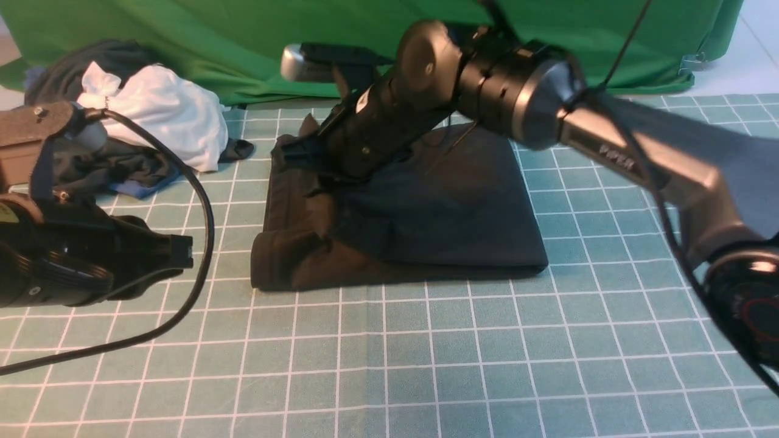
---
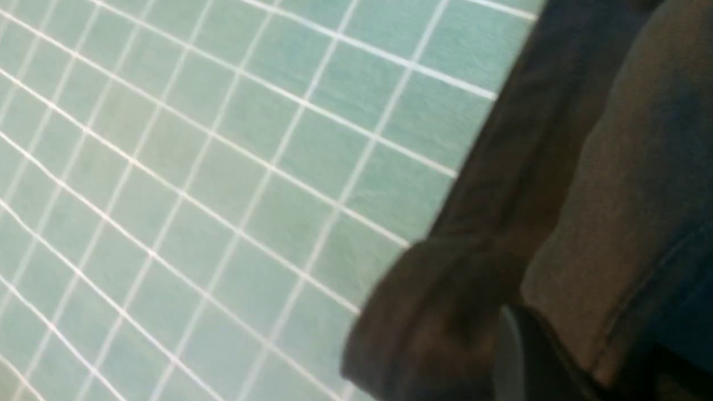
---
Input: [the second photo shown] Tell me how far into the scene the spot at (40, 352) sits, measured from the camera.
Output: About 33.6 cm
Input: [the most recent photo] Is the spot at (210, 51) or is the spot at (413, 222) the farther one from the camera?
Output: The spot at (210, 51)
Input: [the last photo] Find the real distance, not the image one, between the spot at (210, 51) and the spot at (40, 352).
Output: About 22.4 cm
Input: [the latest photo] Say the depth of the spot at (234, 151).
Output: About 29.8 cm
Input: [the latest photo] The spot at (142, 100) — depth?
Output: About 33.9 cm
